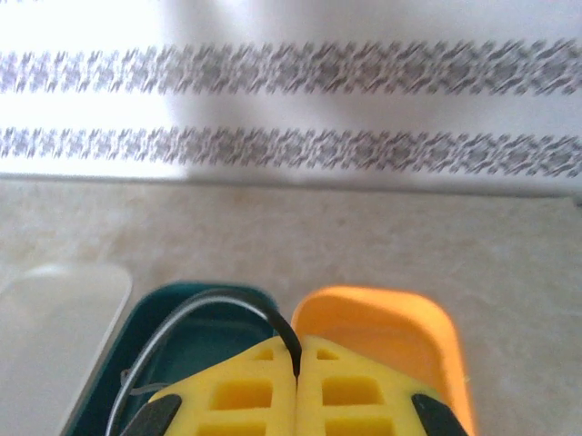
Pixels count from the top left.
the surface at (359, 228) observed depth (m): 0.56
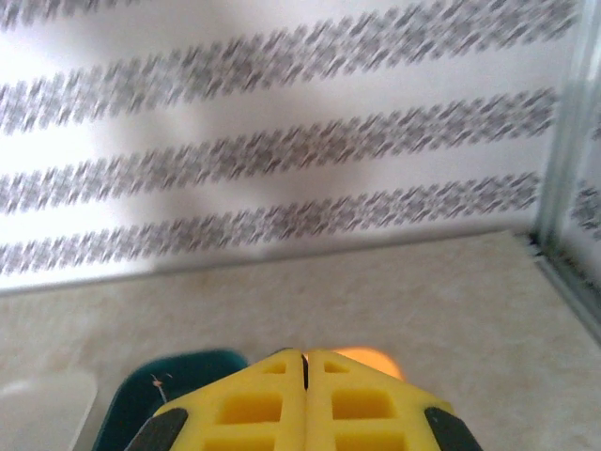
the surface at (575, 168) observed depth (m): 0.56
